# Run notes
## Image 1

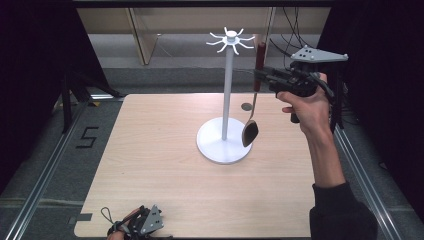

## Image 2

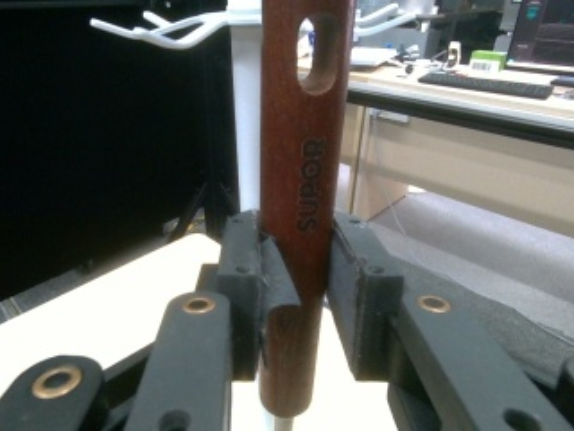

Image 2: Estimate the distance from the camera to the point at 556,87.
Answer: 1585mm
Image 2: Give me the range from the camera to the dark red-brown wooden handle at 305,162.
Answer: 87mm
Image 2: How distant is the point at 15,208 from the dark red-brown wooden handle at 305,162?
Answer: 1169mm
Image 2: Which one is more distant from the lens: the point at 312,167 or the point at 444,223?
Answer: the point at 444,223
